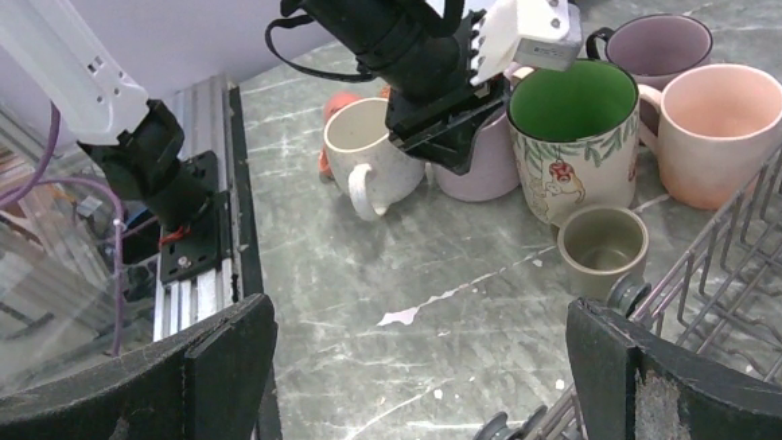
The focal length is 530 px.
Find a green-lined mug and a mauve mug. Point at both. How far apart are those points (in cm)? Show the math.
Green-lined mug: at (572, 117), depth ~ 48.1 cm
Mauve mug: at (660, 46), depth ~ 50.1 cm
Difference across the image ~ 11.6 cm
Depth difference = 50.1 - 48.1 = 2.0 cm
Distance = sqrt(difference across the image**2 + depth difference**2) = sqrt(11.6**2 + 2.0**2) = 11.8 cm
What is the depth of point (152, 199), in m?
0.57
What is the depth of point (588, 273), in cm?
38.8
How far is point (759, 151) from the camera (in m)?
0.39
